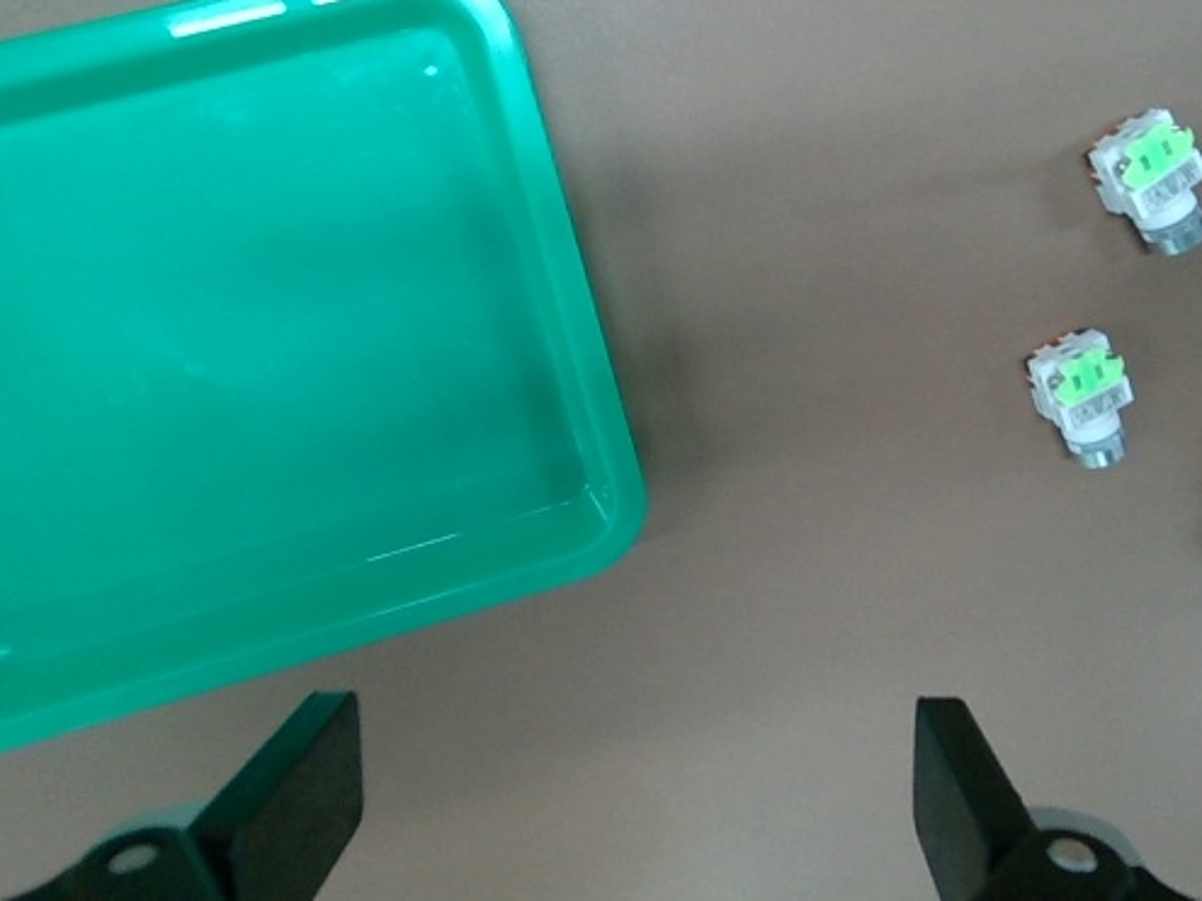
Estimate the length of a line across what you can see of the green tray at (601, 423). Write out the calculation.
Actual size ≈ 26.8 cm
Edges: (146, 11), (290, 665)
Size in the image = √((290 - 146)² + (665 - 11)²) = 670 px
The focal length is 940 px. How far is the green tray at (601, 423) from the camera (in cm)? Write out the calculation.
Distance from the camera = focal length · actual size / size in the image = 940 · 26.8 / 670 = 37.6 cm
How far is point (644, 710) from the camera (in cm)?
48.2
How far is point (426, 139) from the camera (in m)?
0.38
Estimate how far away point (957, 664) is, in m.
0.51
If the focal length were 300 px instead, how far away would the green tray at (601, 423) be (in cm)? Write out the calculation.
Distance from the camera = focal length · actual size / size in the image = 300 · 26.8 / 670 = 12.0 cm
